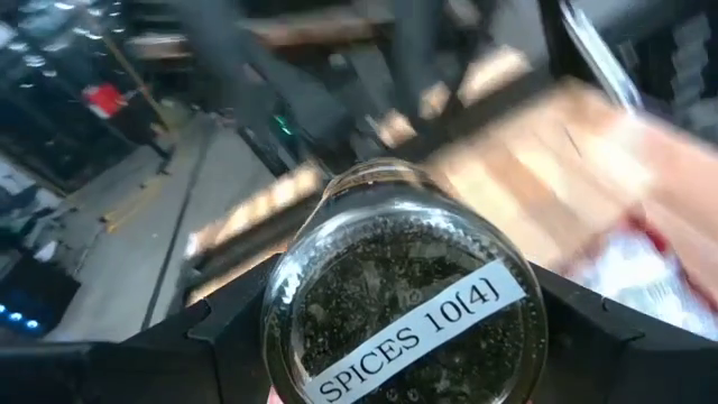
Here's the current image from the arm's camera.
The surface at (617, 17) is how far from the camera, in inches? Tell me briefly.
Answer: In camera coordinates, the surface at (617, 17) has a depth of 20.9 inches.
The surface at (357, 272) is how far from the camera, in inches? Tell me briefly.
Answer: In camera coordinates, the surface at (357, 272) has a depth of 2.7 inches.
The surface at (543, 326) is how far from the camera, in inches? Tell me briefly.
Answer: In camera coordinates, the surface at (543, 326) has a depth of 2.6 inches.
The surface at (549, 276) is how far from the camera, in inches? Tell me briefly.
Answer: In camera coordinates, the surface at (549, 276) has a depth of 3.4 inches.
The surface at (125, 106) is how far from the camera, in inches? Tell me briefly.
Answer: In camera coordinates, the surface at (125, 106) has a depth of 160.2 inches.
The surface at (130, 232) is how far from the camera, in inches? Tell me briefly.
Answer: In camera coordinates, the surface at (130, 232) has a depth of 138.5 inches.
